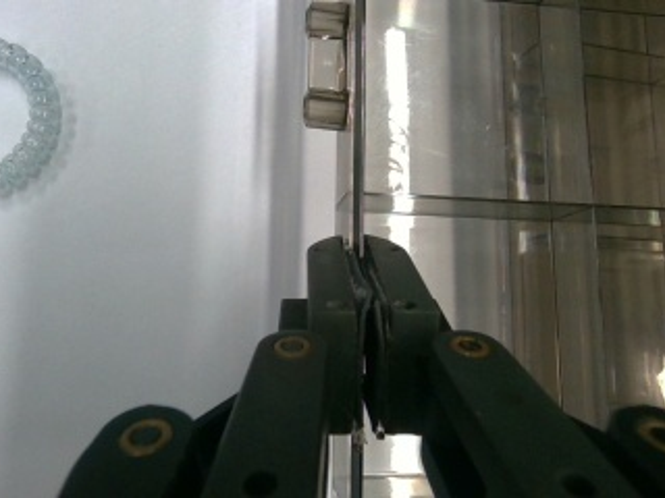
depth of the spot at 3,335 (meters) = 0.134
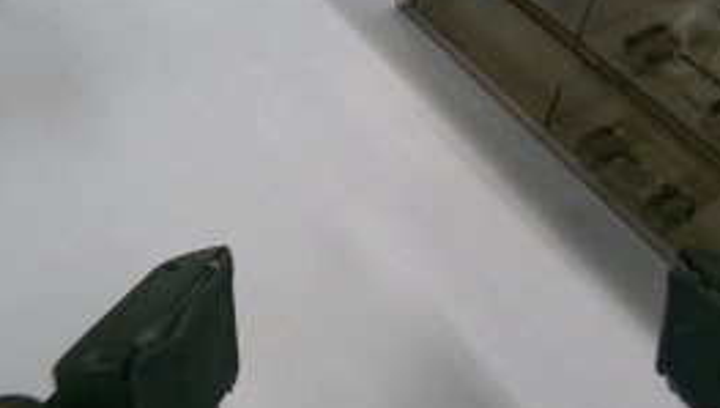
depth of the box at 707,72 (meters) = 0.132
